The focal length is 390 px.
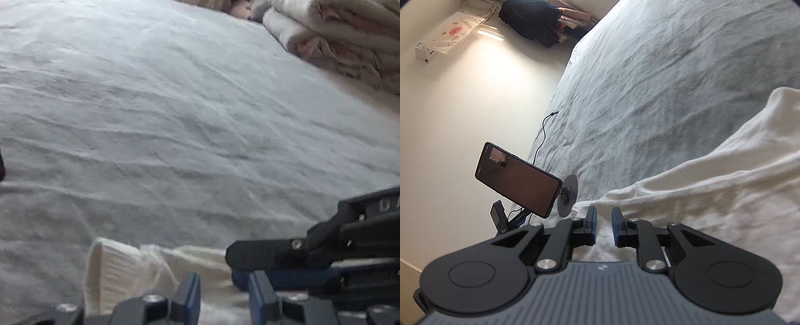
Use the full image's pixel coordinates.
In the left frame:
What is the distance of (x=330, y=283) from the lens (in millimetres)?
208

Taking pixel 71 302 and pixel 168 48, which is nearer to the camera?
pixel 71 302

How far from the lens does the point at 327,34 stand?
1.154m

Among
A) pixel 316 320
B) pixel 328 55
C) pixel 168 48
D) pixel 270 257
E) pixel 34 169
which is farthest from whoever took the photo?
pixel 328 55

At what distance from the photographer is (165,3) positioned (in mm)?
1363

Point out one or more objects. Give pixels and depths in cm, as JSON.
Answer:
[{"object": "grey bed", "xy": [134, 111], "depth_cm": 44.4}]

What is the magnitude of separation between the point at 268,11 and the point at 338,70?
1.892ft

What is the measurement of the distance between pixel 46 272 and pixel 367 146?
0.565m

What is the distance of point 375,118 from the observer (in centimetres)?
82.2

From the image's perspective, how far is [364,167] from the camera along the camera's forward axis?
0.533m

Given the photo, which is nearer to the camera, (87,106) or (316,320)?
(316,320)

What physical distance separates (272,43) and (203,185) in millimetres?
1057

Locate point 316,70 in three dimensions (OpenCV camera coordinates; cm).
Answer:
(33.8, -27.3, 109.9)

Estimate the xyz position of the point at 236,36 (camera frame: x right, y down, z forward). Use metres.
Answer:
(0.110, -0.392, 1.177)

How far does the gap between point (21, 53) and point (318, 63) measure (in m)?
0.936

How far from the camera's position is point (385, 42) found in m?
1.179

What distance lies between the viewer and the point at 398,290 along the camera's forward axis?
198mm

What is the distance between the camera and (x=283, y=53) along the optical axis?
1165 millimetres
